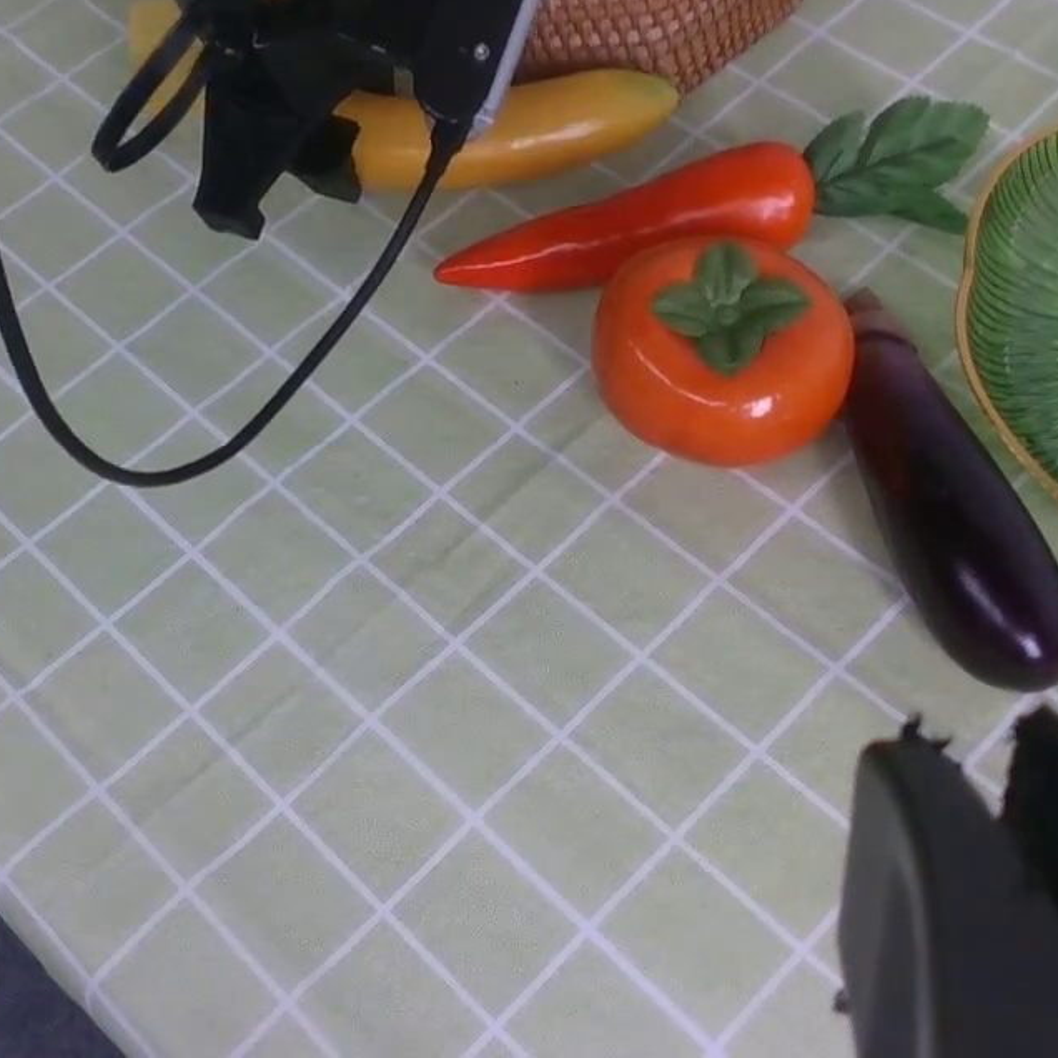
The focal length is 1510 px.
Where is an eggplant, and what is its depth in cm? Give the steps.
Position in the image: (950, 509)
Opposite edges: (855, 336), (1042, 689)
Size in pixels = √((1042 - 855)² + (689 - 336)²) = 399 px
Physical size ≈ 13.7 cm
Depth = focal length × physical size / size in pixels = 1510 × 13.7 / 399 = 51.8 cm
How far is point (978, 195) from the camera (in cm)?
54.2
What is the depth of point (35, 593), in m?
0.54
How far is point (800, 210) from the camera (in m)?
0.56
